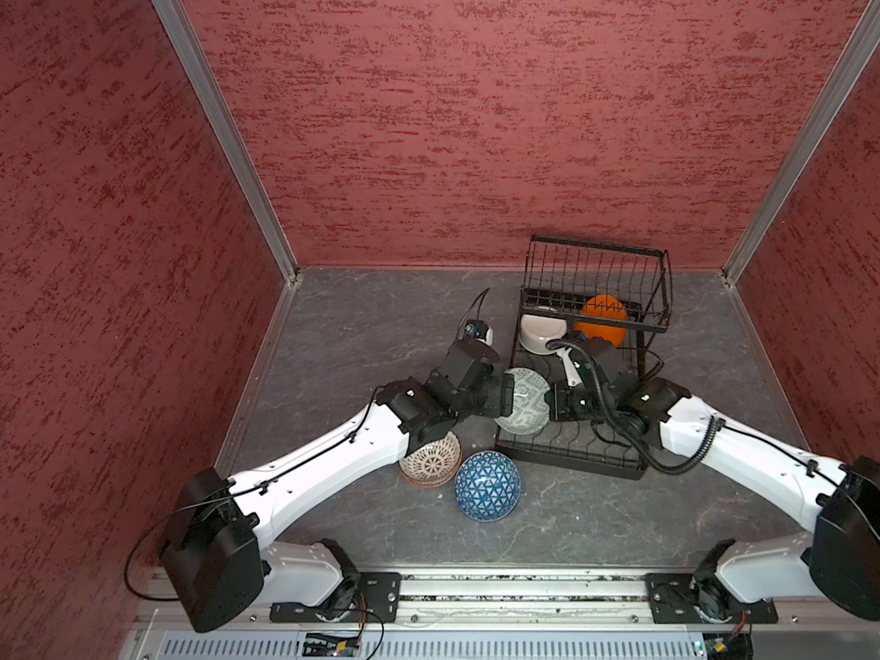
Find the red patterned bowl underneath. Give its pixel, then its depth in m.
(418, 482), 0.811 m
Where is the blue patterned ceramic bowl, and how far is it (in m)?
(487, 485), 0.846 m
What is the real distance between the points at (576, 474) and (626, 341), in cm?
33.9
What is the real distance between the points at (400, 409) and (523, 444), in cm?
43.2
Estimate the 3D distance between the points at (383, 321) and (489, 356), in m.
0.574
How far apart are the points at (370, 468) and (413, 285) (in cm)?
72.7
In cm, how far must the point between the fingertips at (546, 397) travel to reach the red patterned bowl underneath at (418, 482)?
27.1
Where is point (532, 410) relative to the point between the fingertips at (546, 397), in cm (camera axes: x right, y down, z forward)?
-2.4, 2.8, 1.8
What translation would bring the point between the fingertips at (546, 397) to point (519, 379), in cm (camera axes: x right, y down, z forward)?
-4.8, -3.0, 2.0
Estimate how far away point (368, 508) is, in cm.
84.7
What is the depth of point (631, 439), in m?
0.580
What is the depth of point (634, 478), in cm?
87.3
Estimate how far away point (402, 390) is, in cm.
57.2
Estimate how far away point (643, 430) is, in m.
0.588
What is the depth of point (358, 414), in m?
0.533
